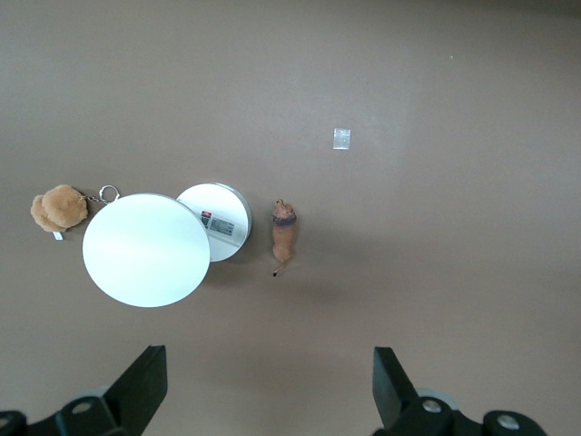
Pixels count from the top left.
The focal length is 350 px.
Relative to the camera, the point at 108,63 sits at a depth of 52 cm.
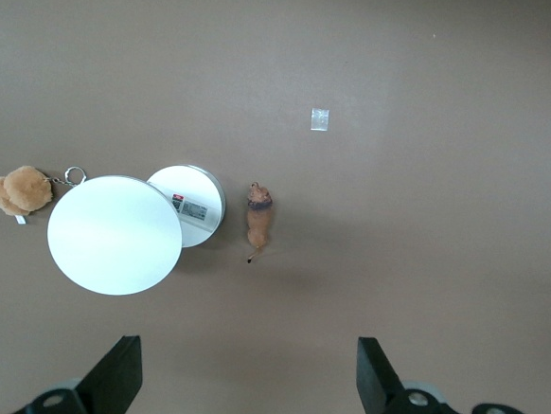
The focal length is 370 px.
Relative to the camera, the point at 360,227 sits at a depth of 56 cm.
